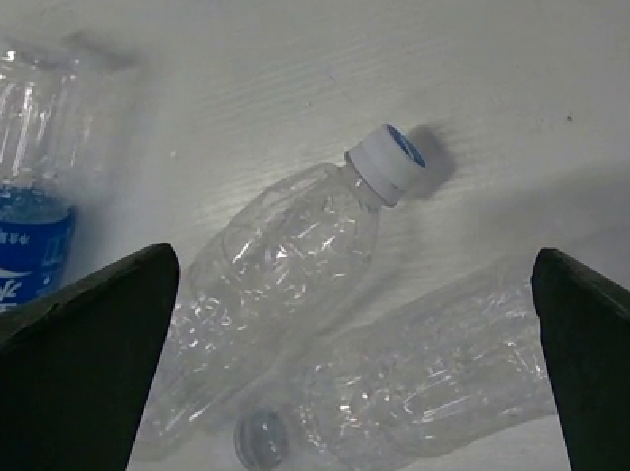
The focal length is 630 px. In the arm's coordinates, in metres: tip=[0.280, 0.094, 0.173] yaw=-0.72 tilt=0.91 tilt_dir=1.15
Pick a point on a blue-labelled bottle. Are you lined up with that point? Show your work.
Blue-labelled bottle: at (29, 124)
Spot straight below the gripper: (482, 217)
Gap right in the picture ~ -0.254 m
Gap up in the picture ~ 0.047 m
Picture right, in the arm's axes = (cos(yaw), sin(yaw)) = (cos(-0.72), sin(-0.72)) = (0.752, -0.659)
Picture up, in the arm's axes = (-sin(yaw), cos(yaw)) = (0.659, 0.752)
Move = gap right * picture right + gap up * picture up = -0.254 * (0.752, -0.659) + 0.047 * (0.659, 0.752) = (-0.160, 0.203) m
Target = tip + move = (0.280, 0.094) + (-0.160, 0.203) = (0.120, 0.297) m
Length of the move = sqrt((-0.160)**2 + 0.203**2) = 0.258 m
Lined up (within 0.02 m)? 0.258 >= 0.02, so no
